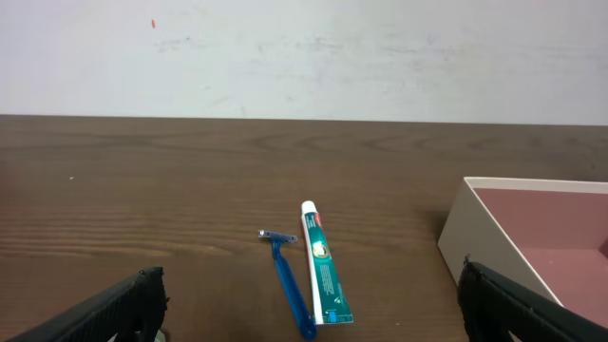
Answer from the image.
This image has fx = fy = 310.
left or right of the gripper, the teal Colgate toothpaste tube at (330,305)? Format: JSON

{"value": "right"}

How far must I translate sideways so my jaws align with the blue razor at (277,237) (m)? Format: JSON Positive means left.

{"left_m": 0.030}

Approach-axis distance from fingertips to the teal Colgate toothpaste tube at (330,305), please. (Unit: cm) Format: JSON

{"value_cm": 11.6}

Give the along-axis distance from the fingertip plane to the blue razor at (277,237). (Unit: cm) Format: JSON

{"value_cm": 19.9}

